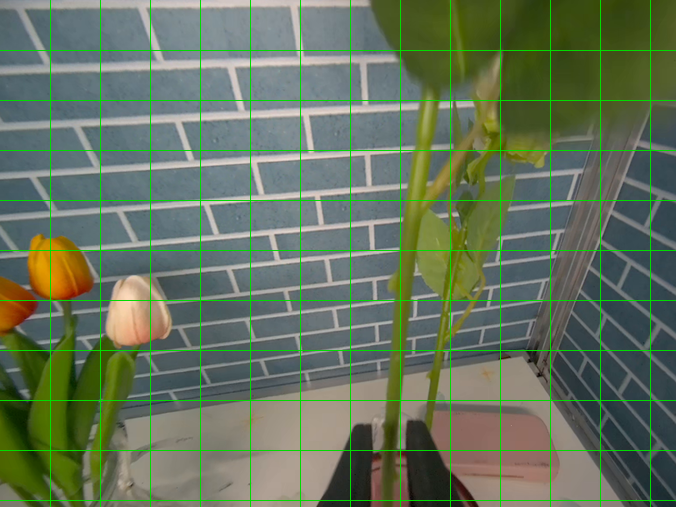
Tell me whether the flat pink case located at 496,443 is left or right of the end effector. My answer: right.
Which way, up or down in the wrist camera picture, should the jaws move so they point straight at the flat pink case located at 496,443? Down.
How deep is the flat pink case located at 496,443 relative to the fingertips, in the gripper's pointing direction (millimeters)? 187 millimeters or so.
